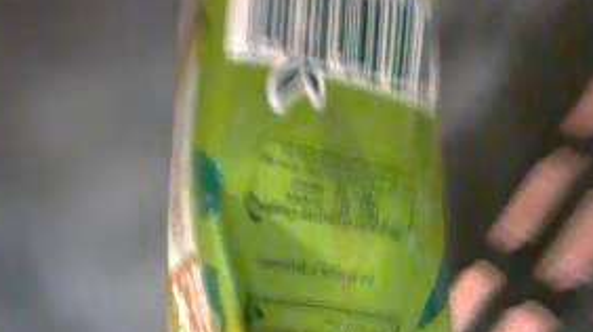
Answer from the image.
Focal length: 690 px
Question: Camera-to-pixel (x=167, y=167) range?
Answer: The camera sees pixel (x=167, y=167) at a depth of 0.190 meters.

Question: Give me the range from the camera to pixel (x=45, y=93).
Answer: From where the picture was taken, pixel (x=45, y=93) is about 0.180 meters away.

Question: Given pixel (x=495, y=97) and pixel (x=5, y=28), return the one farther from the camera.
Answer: Comparing how far pixel (x=495, y=97) and pixel (x=5, y=28) are from the camera, the farther is pixel (x=495, y=97).

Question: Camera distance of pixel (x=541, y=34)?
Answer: Pixel (x=541, y=34) lies at roughly 0.198 meters from the camera.

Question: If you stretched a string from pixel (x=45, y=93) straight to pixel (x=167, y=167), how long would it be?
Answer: The straight-line distance between pixel (x=45, y=93) and pixel (x=167, y=167) is 0.037 meters.

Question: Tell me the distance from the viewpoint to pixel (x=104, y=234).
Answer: In this image, the depth of pixel (x=104, y=234) is roughly 0.191 meters.

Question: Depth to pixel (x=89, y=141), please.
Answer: In camera coordinates, pixel (x=89, y=141) has a depth of 0.185 meters.

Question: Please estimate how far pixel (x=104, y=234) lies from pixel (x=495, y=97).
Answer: Pixel (x=104, y=234) and pixel (x=495, y=97) sit about 0.119 meters from each other.

